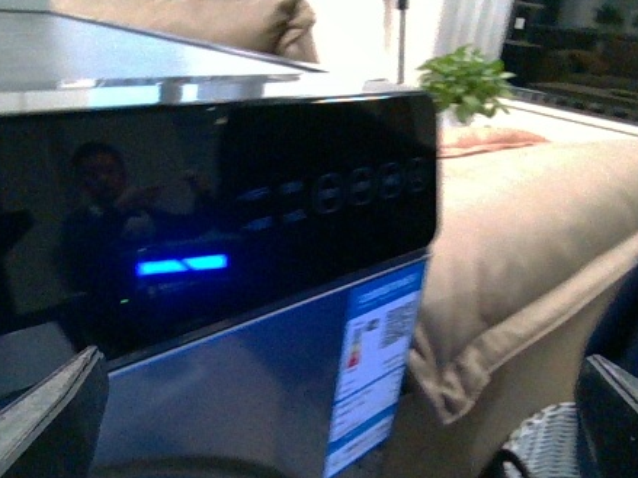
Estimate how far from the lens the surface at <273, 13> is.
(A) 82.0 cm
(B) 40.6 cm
A
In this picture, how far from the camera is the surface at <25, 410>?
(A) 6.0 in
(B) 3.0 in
B
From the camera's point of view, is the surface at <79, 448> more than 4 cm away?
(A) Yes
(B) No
A
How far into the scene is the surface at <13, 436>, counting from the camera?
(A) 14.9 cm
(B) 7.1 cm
B
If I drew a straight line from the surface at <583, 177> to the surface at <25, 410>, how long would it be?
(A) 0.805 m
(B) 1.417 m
A
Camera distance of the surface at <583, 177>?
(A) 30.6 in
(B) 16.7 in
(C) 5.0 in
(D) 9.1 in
A
